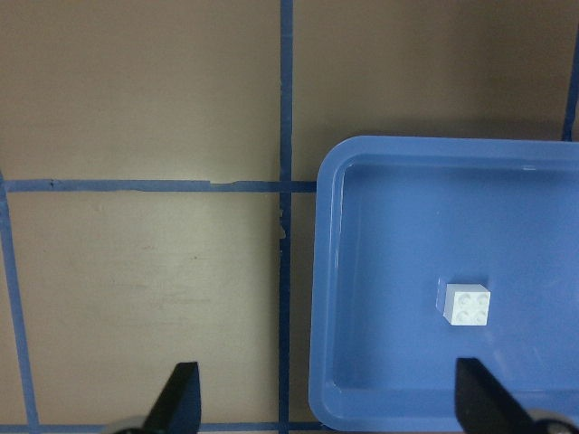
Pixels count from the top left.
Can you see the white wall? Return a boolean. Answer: False
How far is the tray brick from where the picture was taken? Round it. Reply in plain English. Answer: Approximately 37 centimeters.
